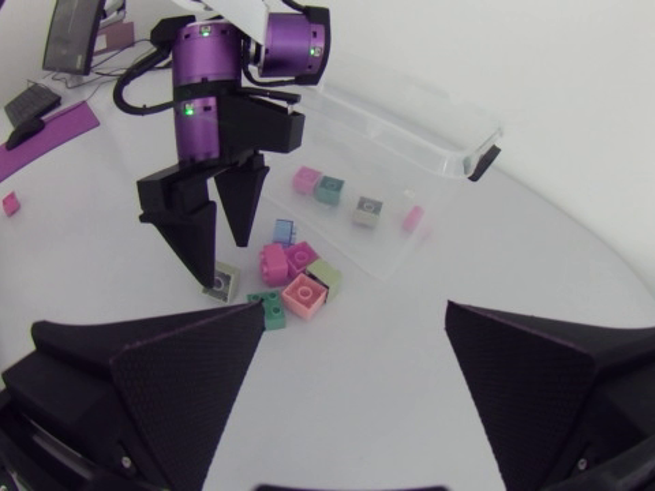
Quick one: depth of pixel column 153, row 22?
Roughly 1139 millimeters.
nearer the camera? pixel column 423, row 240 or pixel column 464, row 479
The closer one is pixel column 464, row 479.
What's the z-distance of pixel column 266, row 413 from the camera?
Depth: 227 millimeters.
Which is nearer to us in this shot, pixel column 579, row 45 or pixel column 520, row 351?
Pixel column 520, row 351 sits closer.
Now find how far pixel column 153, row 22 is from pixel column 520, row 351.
Approximately 1894 millimeters.
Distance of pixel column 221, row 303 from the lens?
It's roughly 293 millimeters from the lens.
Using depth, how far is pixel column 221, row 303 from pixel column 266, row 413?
They're about 117 millimeters apart.
